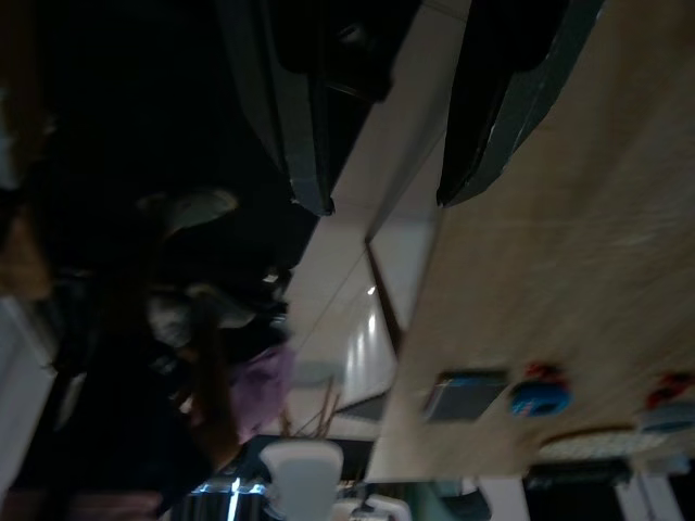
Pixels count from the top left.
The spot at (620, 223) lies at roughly 247 millimetres from the camera.
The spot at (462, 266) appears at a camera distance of 279 millimetres.
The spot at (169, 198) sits 1210 millimetres from the camera.
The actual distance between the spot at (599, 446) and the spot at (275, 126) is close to 874 millimetres.
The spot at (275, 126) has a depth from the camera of 74 millimetres.
